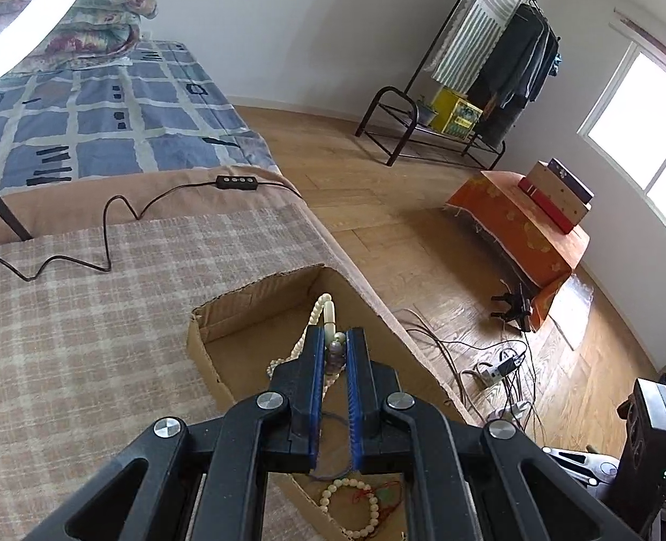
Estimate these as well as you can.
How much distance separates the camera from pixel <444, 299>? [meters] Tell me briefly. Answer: 1.13 metres or so.
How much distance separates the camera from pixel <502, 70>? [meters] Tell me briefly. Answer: 1.63 metres or so.
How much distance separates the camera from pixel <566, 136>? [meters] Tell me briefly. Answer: 2.34 metres or so.
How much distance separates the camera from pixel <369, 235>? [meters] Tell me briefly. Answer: 1.20 metres or so.
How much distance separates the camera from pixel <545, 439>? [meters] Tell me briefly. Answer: 0.85 metres or so.
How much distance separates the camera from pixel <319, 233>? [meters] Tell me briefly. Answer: 0.50 metres or so.
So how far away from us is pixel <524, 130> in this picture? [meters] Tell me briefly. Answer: Estimated at 2.58 metres.
